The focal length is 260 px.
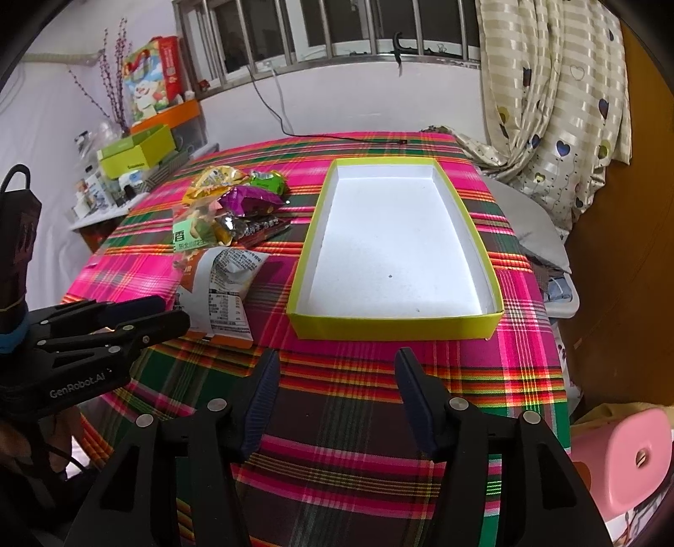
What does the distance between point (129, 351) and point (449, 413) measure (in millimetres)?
146

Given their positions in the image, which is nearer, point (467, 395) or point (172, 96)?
point (467, 395)

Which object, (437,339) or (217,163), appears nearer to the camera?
(437,339)

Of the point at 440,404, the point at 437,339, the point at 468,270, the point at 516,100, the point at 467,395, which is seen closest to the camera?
the point at 440,404

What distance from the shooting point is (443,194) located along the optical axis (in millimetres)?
299

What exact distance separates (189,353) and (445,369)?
0.697ft

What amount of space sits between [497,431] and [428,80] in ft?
2.849

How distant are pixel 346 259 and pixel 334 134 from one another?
493mm

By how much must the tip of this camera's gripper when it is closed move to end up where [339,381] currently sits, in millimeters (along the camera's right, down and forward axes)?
(1, 30, 42)

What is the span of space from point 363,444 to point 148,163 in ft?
2.820

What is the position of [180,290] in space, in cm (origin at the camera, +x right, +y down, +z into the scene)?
(-12.8, 0.3, 18.5)

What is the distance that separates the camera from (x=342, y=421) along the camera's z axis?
0.152 meters

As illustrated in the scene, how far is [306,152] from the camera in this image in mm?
507

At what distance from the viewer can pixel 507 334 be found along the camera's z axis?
0.564 feet

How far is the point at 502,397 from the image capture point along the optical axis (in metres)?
0.141

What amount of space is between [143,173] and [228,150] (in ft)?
0.915

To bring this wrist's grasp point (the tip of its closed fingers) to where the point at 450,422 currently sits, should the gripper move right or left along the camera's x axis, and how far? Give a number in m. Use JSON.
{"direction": "right", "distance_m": 0.035}

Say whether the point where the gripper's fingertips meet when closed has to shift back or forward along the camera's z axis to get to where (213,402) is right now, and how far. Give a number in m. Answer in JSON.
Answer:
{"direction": "back", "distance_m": 0.055}

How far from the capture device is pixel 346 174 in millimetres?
364

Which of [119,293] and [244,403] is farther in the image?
[119,293]

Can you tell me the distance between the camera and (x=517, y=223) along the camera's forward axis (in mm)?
563

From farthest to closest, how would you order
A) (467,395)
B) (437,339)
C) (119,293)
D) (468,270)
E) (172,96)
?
(172,96), (119,293), (468,270), (437,339), (467,395)

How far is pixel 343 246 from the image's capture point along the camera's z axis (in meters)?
0.262

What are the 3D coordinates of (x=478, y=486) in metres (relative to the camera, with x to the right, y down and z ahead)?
(0.033, 0.047, 0.040)

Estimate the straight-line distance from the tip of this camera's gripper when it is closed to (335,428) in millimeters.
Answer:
59

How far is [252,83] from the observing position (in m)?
0.669

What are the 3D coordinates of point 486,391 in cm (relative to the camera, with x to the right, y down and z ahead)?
(10.4, 7.3, 14.7)
